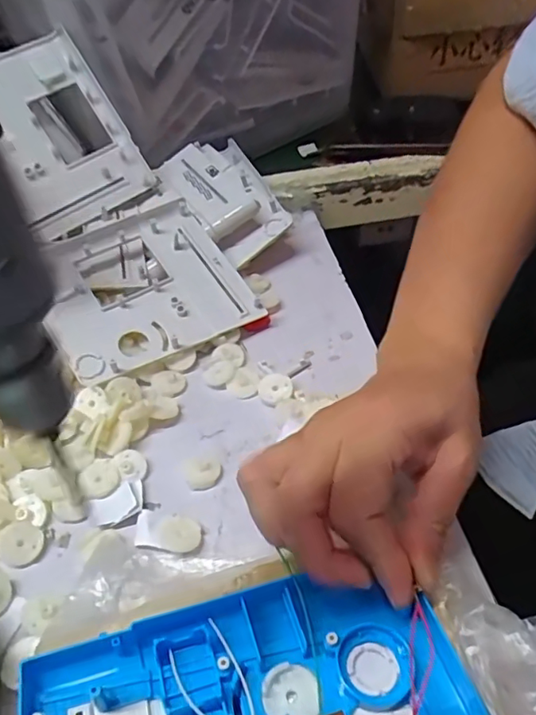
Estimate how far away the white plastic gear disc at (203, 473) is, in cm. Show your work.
Edges: (184, 473), (222, 473)
Actual size ≈ 2.3 cm
Apparent size = 222 − 184 = 38 px
Focal length ≈ 550 px
Depth = focal length × actual size / apparent size = 550 × 2.3 / 38 = 33.3 cm
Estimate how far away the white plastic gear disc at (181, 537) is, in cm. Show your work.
Edges: (153, 532), (202, 532)
Actual size ≈ 2.7 cm
Apparent size = 202 − 153 = 49 px
Depth = focal length × actual size / apparent size = 550 × 2.7 / 49 = 30.3 cm
